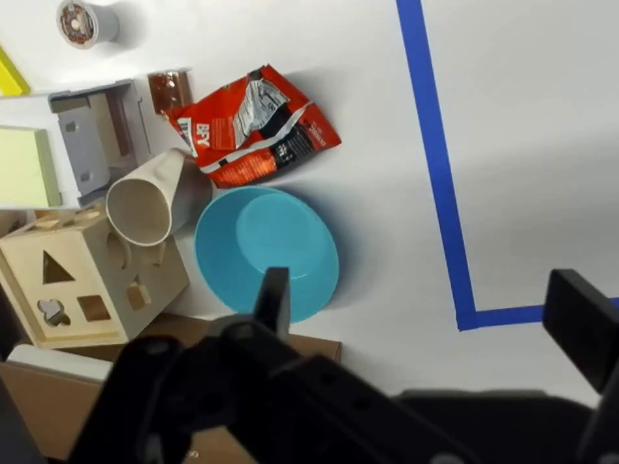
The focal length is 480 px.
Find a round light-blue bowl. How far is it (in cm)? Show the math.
Position in the image: (266, 245)
Edge pixels: (194, 239), (340, 265)
Size in pixels = √((340 - 194)² + (265 - 239)²) = 148 px
True size ≈ 17.7 cm
Depth = focal length · true size / size in pixels = 480 · 17.7 / 148 = 57.4 cm
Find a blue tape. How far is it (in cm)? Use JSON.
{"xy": [439, 171], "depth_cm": 53.1}
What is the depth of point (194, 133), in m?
0.495
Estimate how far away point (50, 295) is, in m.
0.558
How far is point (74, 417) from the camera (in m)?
0.619
